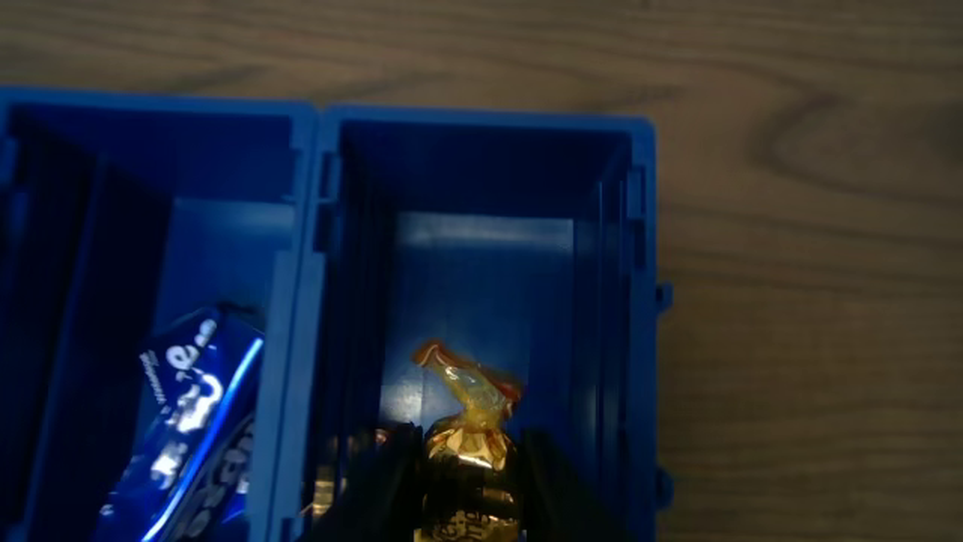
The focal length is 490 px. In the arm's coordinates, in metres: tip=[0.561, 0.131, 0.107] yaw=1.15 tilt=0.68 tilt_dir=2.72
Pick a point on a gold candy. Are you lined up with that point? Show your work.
Gold candy: at (470, 438)
Spot straight below the gripper: (480, 427)
Gap right in the image ≈ -0.002 m
Gap up in the image ≈ -0.001 m
Image right, in the arm's axes = (cos(yaw), sin(yaw)) = (cos(1.15), sin(1.15)) = (0.408, 0.913)
Image up, in the arm's axes = (-sin(yaw), cos(yaw)) = (-0.913, 0.408)
Move = gap right × image right + gap up × image up = -0.002 × (0.408, 0.913) + (-0.001) × (-0.913, 0.408) = (0.000, -0.002) m
New position = tip + move = (0.561, 0.131) + (0.000, -0.002) = (0.561, 0.129) m
Distance to move = √(0.000² + (-0.002)²) = 0.002 m
Lined up (within 0.02 m)? 0.002 < 0.02, so yes
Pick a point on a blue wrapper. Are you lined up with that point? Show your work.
Blue wrapper: at (188, 407)
Spot straight below the gripper: (480, 427)
Gap right in the image ≈ -0.102 m
Gap up in the image ≈ -0.005 m (as if seen from straight overhead; perspective puts the point's pixel above the landing spot)
Image right, in the arm's axes = (cos(yaw), sin(yaw)) = (cos(1.15), sin(1.15)) = (0.408, 0.913)
Image up, in the arm's axes = (-sin(yaw), cos(yaw)) = (-0.913, 0.408)
Move = gap right × image right + gap up × image up = -0.102 × (0.408, 0.913) + (-0.005) × (-0.913, 0.408) = (-0.037, -0.095) m
New position = tip + move = (0.561, 0.131) + (-0.037, -0.095) = (0.524, 0.036) m
Distance to move = √((-0.037)² + (-0.095)²) = 0.102 m
Lined up (within 0.02 m)? 0.102 ≥ 0.02, so no
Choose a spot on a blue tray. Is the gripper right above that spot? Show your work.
Blue tray: at (309, 226)
Spot straight below the gripper: (480, 427)
Gap right in the image ≈ -0.052 m
Gap up in the image ≈ 0.051 m
Image right, in the arm's axes = (cos(yaw), sin(yaw)) = (cos(1.15), sin(1.15)) = (0.408, 0.913)
Image up, in the arm's axes = (-sin(yaw), cos(yaw)) = (-0.913, 0.408)
Move = gap right × image right + gap up × image up = -0.052 × (0.408, 0.913) + 0.051 × (-0.913, 0.408) = (-0.068, -0.027) m
New position = tip + move = (0.561, 0.131) + (-0.068, -0.027) = (0.493, 0.104) m
Distance to move = √((-0.068)² + (-0.027)²) = 0.073 m
Lined up (within 0.02 m)? 0.073 ≥ 0.02, so no
